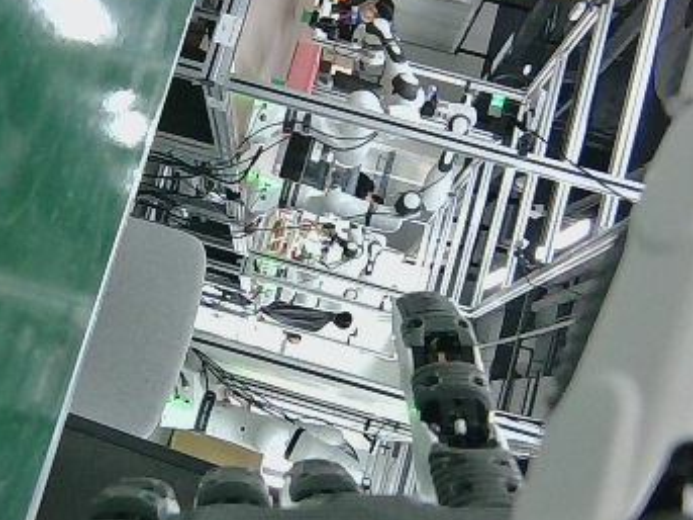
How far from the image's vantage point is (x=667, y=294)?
8.4 centimetres

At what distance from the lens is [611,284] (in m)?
0.090

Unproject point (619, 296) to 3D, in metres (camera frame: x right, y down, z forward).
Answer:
(0.025, 0.003, 0.088)

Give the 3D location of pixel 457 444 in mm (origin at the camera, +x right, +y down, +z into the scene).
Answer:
(23, 39, 200)

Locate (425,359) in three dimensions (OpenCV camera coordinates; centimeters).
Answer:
(1.8, 2.2, 21.3)

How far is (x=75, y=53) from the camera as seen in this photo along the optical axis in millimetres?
193

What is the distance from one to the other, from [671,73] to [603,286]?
0.021m

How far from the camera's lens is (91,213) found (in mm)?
247

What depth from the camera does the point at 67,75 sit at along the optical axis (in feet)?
0.624

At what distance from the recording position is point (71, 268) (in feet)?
0.788

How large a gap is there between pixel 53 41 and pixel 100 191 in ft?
0.258

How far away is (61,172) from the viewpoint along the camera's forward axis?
8.19 inches

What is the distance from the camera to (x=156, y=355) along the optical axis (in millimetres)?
1836

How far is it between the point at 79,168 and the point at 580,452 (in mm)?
165

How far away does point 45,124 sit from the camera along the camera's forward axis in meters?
0.185
